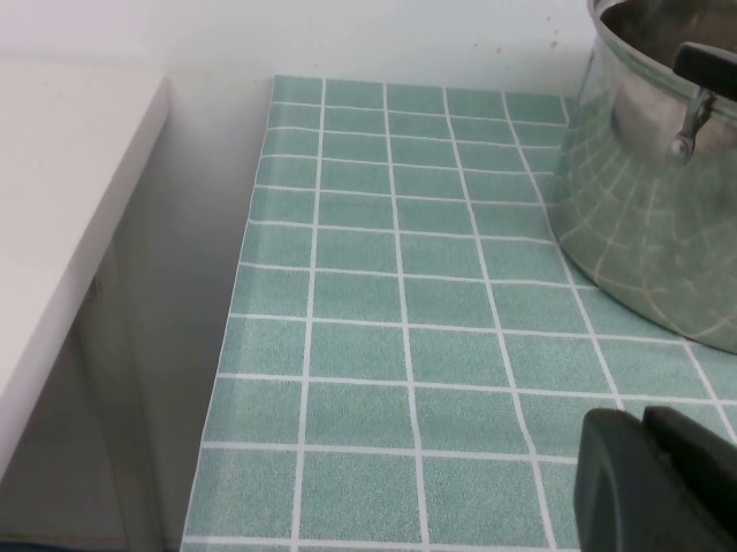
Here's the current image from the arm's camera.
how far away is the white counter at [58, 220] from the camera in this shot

around 0.406m

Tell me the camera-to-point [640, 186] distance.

around 0.350m

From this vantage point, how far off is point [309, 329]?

around 0.353m

